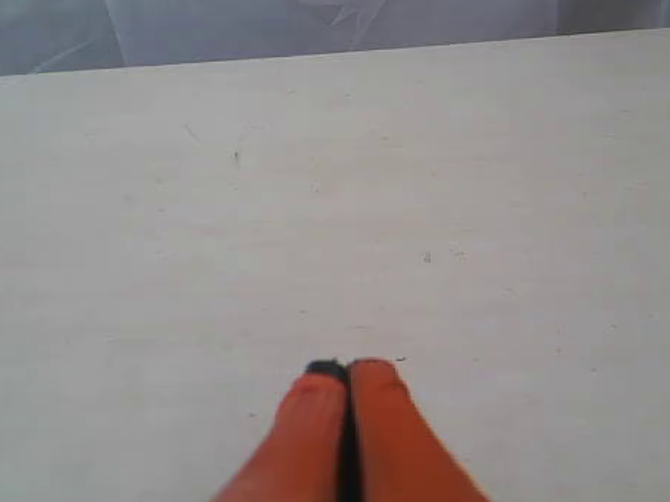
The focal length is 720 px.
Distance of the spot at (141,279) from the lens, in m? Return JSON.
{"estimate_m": 0.422}
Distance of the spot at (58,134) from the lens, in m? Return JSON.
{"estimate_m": 0.573}
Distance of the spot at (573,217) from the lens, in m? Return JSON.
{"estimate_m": 0.430}
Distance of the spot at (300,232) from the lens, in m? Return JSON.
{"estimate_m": 0.444}
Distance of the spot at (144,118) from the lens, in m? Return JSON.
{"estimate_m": 0.583}
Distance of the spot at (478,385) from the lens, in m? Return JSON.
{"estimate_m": 0.339}
